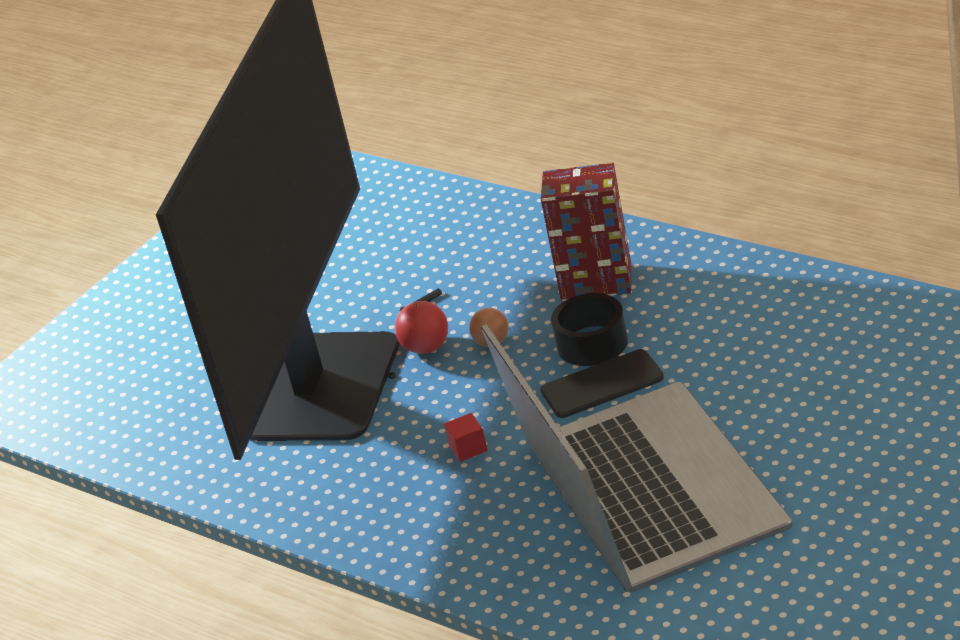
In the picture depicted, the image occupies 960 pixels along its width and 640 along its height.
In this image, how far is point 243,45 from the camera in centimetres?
519.6

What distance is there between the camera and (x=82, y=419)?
297.0cm

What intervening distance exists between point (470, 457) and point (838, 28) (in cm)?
229.4

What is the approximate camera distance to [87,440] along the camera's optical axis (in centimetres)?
293.0

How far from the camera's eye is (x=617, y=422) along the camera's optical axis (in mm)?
2738

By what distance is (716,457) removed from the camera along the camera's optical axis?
2651 millimetres

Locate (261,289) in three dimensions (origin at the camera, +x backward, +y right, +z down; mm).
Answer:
(-2709, -267, -37)

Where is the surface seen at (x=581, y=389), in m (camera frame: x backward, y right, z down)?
(-2.811, 0.129, 0.088)

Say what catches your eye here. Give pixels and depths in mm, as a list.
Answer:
- laptop (648, 479): 2641 mm
- phone (601, 383): 2813 mm

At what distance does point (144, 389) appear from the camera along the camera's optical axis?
300.0cm

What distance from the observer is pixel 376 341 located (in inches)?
117.06

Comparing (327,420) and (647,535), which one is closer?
(647,535)

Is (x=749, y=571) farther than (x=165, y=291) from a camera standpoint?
No

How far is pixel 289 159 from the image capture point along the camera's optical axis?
2811 millimetres

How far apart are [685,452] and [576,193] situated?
40.8 centimetres

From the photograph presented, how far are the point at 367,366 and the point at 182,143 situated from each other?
81.07 inches

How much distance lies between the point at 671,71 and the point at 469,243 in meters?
1.707

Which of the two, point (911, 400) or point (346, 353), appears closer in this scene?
point (911, 400)
